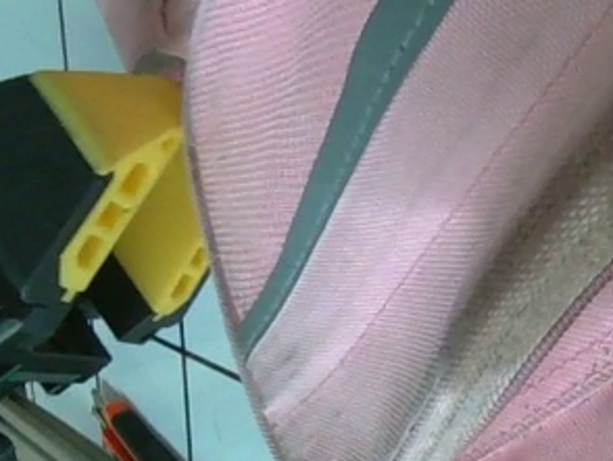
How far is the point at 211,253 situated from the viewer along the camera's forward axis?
0.213m

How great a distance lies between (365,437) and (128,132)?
0.115 m

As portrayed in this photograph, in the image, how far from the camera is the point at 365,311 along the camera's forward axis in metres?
0.154

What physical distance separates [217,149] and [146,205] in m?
0.080

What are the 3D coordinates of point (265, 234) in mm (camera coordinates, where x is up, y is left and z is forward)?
(-1, 9, 197)

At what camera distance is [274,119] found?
0.194 m

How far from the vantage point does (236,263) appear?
0.668ft

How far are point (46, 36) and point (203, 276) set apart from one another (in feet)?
0.856

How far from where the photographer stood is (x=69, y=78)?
23.4 centimetres

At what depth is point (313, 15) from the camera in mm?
180

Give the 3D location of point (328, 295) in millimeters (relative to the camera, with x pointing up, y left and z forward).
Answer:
(-13, -5, 162)

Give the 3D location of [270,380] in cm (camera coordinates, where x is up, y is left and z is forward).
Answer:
(-3.3, 0.8, 18.2)

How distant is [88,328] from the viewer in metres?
0.287

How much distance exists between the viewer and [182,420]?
46.9 centimetres

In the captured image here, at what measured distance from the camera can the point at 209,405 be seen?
0.443m
